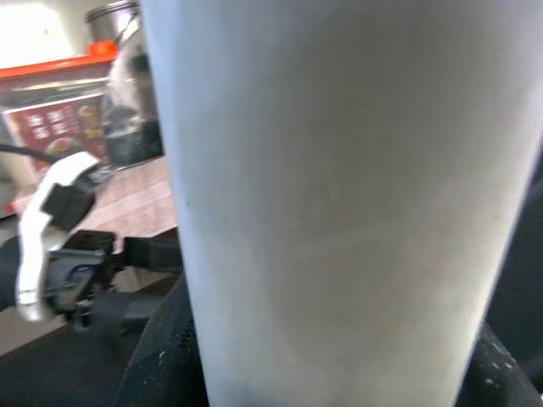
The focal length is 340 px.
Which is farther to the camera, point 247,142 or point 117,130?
point 117,130

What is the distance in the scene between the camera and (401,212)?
48 millimetres

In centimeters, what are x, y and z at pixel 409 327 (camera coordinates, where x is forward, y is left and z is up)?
(5.6, -2.2, -2.1)

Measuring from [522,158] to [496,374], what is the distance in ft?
0.140

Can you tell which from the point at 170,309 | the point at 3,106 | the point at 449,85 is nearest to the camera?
the point at 449,85

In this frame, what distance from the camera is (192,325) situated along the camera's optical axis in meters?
0.067

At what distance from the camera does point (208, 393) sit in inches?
2.60

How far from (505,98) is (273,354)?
0.173ft

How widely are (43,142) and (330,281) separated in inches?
37.20

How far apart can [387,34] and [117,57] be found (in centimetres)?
94.4

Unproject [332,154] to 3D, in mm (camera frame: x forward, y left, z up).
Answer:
(46, -8, 6)

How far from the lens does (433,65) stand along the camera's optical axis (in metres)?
0.042

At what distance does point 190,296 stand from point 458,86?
2.20 inches

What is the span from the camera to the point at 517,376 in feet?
0.212

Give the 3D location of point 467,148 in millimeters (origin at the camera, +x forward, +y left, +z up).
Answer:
(46, -26, 7)

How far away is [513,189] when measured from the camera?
50mm

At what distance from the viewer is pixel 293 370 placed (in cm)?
6.1

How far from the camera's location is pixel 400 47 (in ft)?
0.137

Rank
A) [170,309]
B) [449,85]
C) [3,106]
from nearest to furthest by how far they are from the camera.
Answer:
[449,85], [170,309], [3,106]

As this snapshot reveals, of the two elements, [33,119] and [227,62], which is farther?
[33,119]

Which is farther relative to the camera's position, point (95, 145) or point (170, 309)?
point (95, 145)

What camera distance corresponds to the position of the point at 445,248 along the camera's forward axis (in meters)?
0.051

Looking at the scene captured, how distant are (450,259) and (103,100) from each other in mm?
930
